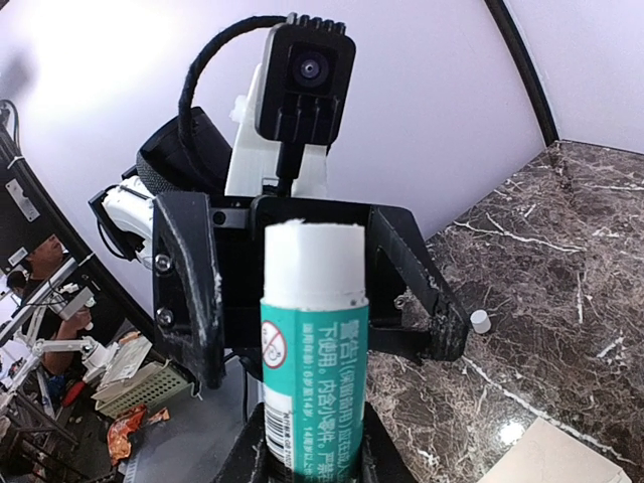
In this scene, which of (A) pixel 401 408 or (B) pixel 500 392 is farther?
(A) pixel 401 408

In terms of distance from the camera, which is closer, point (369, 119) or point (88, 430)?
point (369, 119)

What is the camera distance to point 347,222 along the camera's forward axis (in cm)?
15.7

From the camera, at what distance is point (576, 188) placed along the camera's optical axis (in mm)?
490

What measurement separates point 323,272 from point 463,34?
752 millimetres

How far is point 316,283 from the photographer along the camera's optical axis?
2.50 inches

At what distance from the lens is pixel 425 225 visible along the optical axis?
2.283 feet

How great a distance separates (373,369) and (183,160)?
395 millimetres

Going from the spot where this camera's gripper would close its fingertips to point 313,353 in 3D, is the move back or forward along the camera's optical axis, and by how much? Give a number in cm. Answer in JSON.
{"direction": "back", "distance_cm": 3.0}

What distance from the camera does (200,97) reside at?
548mm

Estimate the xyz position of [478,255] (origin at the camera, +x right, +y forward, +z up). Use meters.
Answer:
(0.277, 0.532, -0.021)

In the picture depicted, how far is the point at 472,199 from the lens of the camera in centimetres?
69.4

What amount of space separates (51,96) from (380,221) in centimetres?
67.9

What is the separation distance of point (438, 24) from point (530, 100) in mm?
293

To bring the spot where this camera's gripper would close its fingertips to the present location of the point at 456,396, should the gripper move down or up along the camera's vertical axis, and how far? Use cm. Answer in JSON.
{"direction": "down", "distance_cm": 13.0}

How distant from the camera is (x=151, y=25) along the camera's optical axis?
0.485 m

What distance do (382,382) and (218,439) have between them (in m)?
0.302

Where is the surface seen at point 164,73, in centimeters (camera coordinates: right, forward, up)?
(-26.1, 52.1, 29.7)

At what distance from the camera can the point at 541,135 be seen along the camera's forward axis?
2.247ft

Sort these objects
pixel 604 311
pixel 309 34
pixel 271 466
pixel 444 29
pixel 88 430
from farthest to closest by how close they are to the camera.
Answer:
1. pixel 88 430
2. pixel 444 29
3. pixel 604 311
4. pixel 309 34
5. pixel 271 466

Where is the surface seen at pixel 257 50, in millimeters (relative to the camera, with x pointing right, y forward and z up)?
(-98, 539, 337)

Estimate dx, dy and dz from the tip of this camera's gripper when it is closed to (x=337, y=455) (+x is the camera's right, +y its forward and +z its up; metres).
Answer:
(0.005, -0.030, 0.007)

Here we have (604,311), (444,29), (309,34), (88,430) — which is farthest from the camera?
(88,430)

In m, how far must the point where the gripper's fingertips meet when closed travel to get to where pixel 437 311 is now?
0.049

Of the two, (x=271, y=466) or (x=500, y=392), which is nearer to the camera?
(x=271, y=466)

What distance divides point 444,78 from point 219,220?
0.636 m

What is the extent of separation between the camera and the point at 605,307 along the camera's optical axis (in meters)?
0.307
